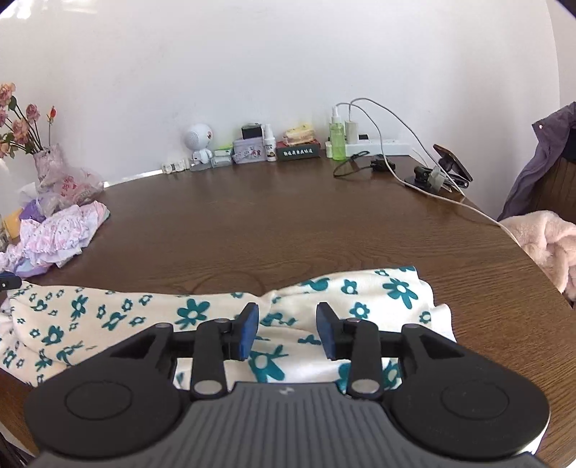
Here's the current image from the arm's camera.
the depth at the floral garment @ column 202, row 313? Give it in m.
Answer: Approximately 0.186 metres.
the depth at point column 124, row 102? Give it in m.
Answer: Approximately 0.664 metres.
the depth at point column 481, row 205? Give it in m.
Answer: Approximately 0.761 metres.
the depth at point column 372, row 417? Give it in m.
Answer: Approximately 0.044 metres.
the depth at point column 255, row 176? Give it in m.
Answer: Approximately 0.564 metres.
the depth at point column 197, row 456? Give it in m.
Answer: Approximately 0.034 metres.
